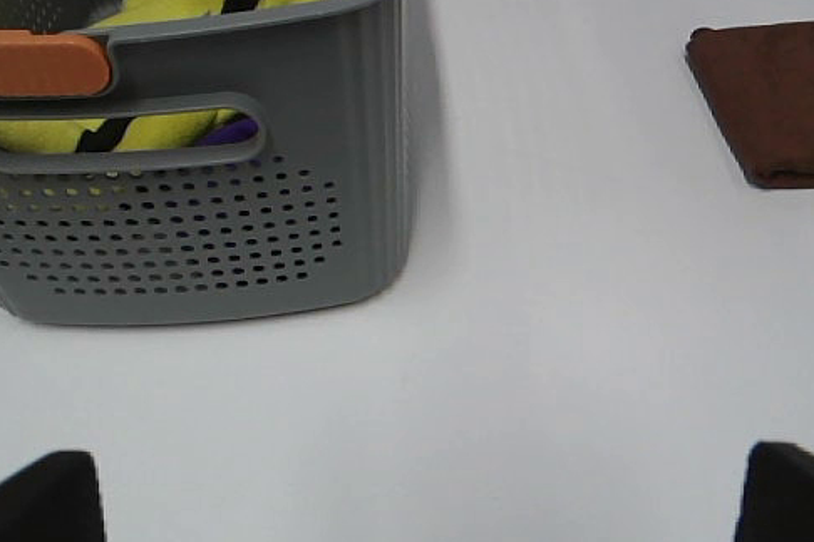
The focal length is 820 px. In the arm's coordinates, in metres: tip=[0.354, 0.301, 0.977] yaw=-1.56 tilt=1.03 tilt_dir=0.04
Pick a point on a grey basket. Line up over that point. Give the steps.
Grey basket: pixel (196, 204)
Where the gripper would land: below the picture
Offset right in the picture: about -0.102 m
Offset up in the picture: about 0.205 m
Picture right, in the arm's axes = (cos(yaw), sin(yaw)) = (cos(-1.56), sin(-1.56)) = (0.011, -1.000)
Picture up, in the arm's axes = (-sin(yaw), cos(yaw)) = (1.000, 0.011)
Move = offset right * picture right + offset up * picture up = -0.102 * (0.011, -1.000) + 0.205 * (1.000, 0.011) = (0.204, 0.104) m
Goal = tip + move = (0.354, 0.301) + (0.204, 0.104) = (0.558, 0.405) m
Distance to move = sqrt(0.204^2 + 0.104^2) = 0.229 m
Lined up to begin with (within 0.02 m)? 0.229 >= 0.02, so no
